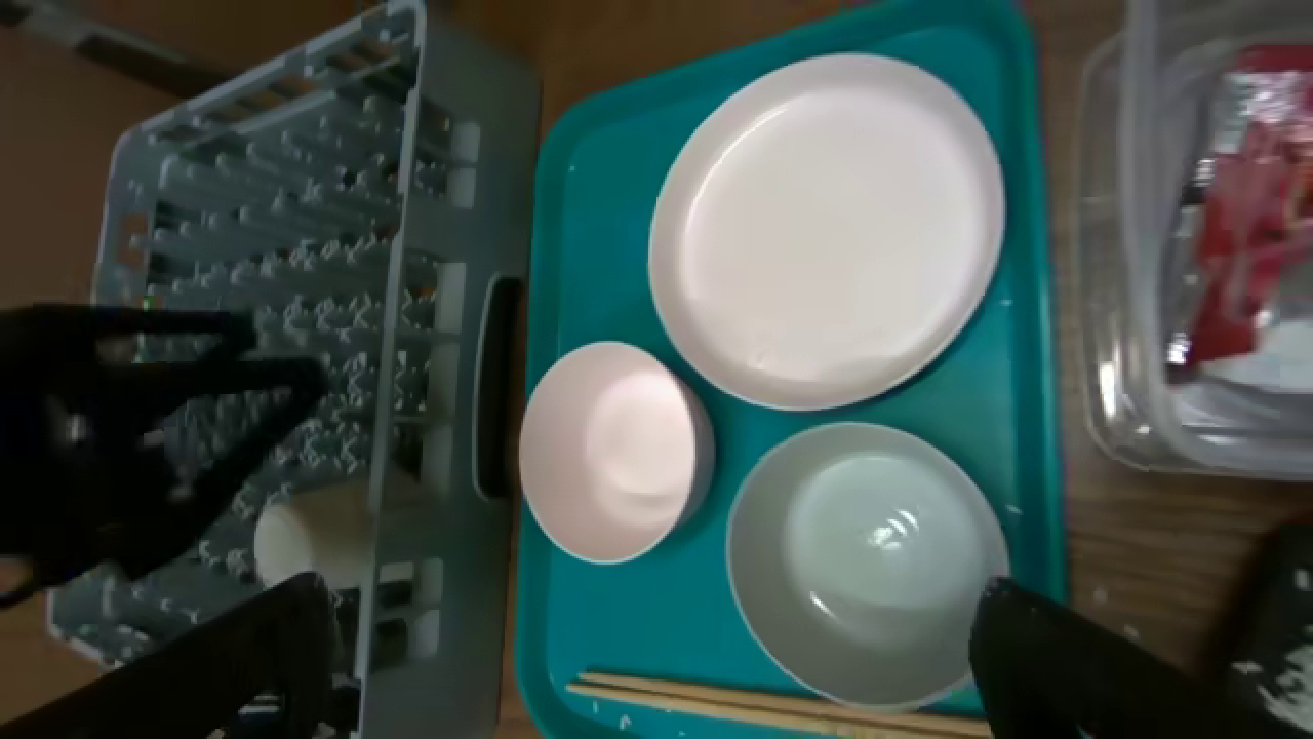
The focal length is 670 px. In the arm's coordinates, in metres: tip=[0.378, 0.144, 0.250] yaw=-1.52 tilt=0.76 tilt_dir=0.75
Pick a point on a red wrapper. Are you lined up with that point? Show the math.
Red wrapper: pixel (1242, 226)
Spot straight below the gripper: (936, 501)
Offset right in the image ≈ 0.114 m
Offset up in the image ≈ 0.105 m
Image right, in the arm's axes = (cos(yaw), sin(yaw)) = (cos(-1.52), sin(-1.52)) = (0.051, -0.999)
Image up, in the arm's axes = (-sin(yaw), cos(yaw)) = (0.999, 0.051)
Move = offset right · image right + offset up · image up = 0.114 · (0.051, -0.999) + 0.105 · (0.999, 0.051) = (0.111, -0.109) m
New position = tip + move = (0.378, 0.144) + (0.111, -0.109) = (0.489, 0.035) m
Length of the move = √(0.111² + (-0.109)²) = 0.156 m
Lined up (within 0.02 m)? 0.156 ≥ 0.02, so no
